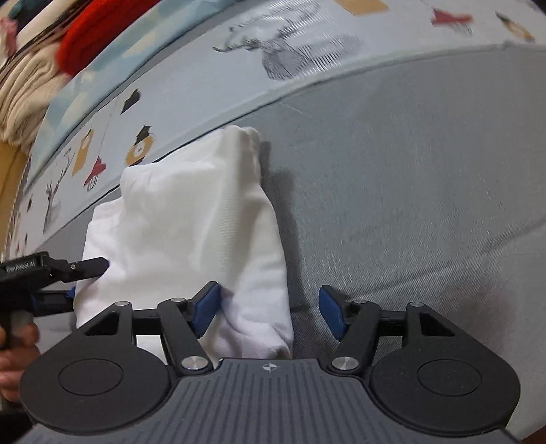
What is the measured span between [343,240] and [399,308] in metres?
0.061

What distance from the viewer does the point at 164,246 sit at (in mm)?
176

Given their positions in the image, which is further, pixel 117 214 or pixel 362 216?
pixel 117 214

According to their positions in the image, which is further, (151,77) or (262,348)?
(151,77)

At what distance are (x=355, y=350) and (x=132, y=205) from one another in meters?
0.198

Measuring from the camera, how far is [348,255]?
169mm

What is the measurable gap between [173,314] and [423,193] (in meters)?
0.172

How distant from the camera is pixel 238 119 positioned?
25.7 centimetres

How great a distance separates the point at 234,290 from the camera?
0.472 ft

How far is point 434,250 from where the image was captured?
14.5 centimetres

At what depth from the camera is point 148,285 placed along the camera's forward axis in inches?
6.99

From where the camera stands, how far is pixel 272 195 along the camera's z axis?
0.208m

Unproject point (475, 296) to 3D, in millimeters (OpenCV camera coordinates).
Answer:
(134, 44, 123)

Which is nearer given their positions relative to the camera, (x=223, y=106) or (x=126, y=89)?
(x=223, y=106)

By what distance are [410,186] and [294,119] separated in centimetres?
12.3

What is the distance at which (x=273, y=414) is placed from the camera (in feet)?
0.139

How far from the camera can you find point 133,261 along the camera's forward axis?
18.7 centimetres

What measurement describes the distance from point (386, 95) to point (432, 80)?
56 mm

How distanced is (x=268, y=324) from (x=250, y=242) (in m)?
0.050

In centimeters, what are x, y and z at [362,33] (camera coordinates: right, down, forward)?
(11.2, -23.8, 23.0)

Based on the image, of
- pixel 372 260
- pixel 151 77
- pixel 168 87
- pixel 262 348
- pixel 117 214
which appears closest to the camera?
pixel 262 348

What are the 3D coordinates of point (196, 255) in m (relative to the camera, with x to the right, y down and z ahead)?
(-0.048, 0.017, 0.160)

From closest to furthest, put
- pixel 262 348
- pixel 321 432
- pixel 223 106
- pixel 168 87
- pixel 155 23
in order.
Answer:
pixel 321 432, pixel 262 348, pixel 223 106, pixel 168 87, pixel 155 23
